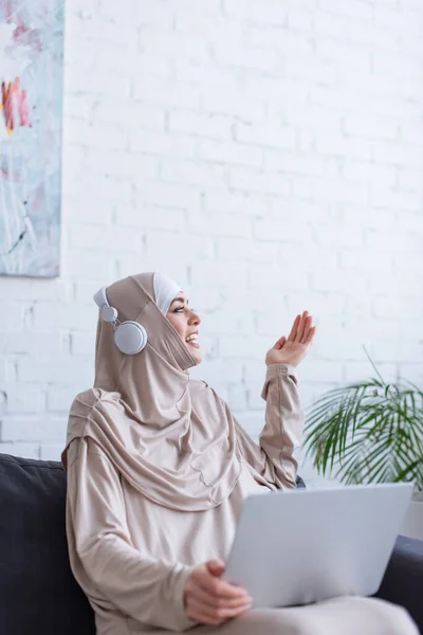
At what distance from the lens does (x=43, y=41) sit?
2.54m

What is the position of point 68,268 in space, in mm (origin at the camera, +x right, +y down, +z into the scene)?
(-416, -143, 2580)

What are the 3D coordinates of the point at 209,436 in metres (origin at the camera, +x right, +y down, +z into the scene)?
(0.00, 0.28, 2.13)

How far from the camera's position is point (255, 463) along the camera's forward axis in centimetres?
225

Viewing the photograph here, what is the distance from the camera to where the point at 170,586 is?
155cm

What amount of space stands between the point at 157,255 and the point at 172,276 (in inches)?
3.2

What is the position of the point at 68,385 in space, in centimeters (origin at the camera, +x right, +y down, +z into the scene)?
(-41, 20, 256)

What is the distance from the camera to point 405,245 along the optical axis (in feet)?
10.2

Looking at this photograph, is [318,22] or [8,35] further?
[318,22]

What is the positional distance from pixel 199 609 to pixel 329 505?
279 millimetres

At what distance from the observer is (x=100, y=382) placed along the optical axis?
6.82 ft

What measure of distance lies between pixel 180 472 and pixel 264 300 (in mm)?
1014

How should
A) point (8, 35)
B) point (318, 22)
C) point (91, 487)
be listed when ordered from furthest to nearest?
point (318, 22) > point (8, 35) > point (91, 487)

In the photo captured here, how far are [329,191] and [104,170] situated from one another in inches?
31.5

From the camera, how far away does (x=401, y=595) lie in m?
1.91

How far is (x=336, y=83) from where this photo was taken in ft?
9.89

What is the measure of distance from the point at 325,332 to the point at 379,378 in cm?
27

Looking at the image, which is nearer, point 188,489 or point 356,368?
point 188,489

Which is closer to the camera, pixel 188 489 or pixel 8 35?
pixel 188 489

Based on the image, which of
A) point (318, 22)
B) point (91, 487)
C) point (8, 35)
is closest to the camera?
point (91, 487)

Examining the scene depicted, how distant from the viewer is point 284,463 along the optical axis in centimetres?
227

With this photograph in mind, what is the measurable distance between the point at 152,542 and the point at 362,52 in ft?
6.37

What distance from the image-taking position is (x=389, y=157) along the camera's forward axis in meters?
3.10
